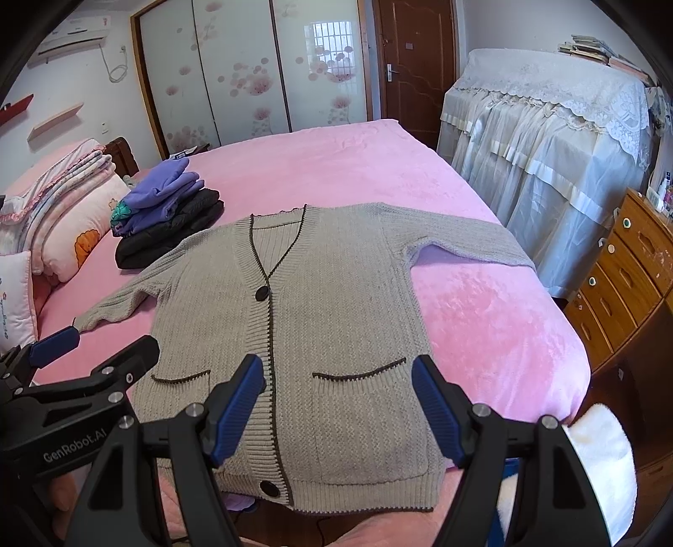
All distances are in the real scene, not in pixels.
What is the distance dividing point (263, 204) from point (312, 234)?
0.839 ft

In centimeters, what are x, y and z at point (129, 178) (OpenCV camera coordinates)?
(-142.7, -77.0, 120.1)

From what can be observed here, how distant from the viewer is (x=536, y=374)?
280mm

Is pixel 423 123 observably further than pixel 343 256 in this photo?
Yes

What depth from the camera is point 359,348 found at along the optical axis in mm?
355

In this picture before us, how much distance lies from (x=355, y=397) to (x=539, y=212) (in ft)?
3.666

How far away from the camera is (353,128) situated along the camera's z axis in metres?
1.290

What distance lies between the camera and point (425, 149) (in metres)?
0.906

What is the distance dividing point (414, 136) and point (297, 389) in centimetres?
310.3

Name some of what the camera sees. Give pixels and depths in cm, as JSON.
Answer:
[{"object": "pocket", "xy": [366, 421], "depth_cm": 28.7}]

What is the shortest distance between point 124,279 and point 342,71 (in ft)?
7.158

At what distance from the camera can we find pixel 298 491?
26.8 centimetres

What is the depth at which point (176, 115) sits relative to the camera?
5.533 feet

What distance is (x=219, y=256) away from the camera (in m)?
0.530

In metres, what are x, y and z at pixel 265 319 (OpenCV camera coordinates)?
(-0.114, 0.046, 0.396)

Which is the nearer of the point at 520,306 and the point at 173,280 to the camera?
the point at 520,306

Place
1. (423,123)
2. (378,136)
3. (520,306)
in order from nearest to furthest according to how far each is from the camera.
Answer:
(520,306), (378,136), (423,123)

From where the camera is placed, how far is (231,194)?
31.42 inches
